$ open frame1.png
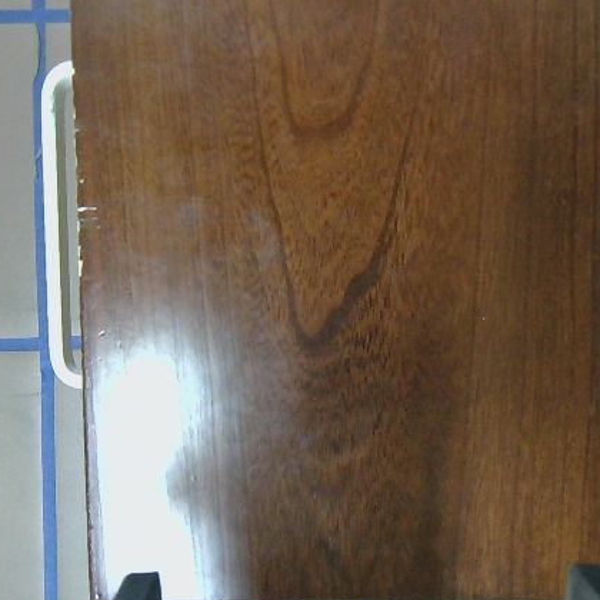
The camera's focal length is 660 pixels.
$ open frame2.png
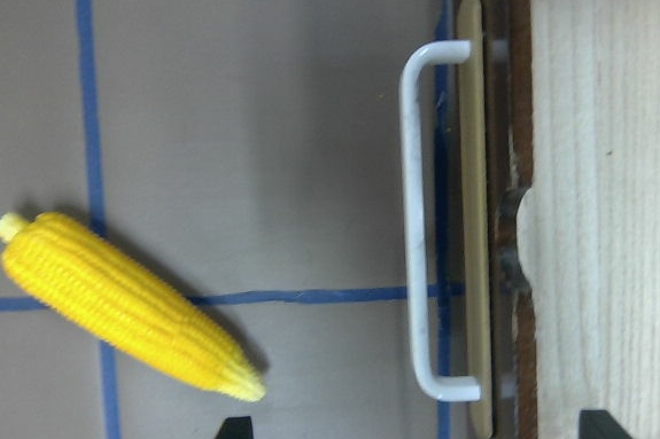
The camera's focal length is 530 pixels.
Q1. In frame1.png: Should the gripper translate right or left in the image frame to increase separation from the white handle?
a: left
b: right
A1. b: right

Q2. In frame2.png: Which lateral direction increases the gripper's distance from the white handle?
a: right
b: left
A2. b: left

